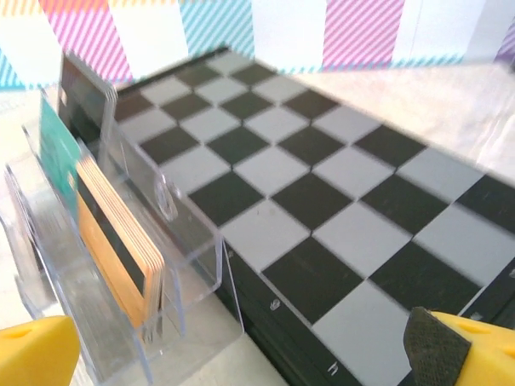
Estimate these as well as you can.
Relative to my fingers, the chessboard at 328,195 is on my right.
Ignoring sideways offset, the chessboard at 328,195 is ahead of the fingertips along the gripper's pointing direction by 5 in.
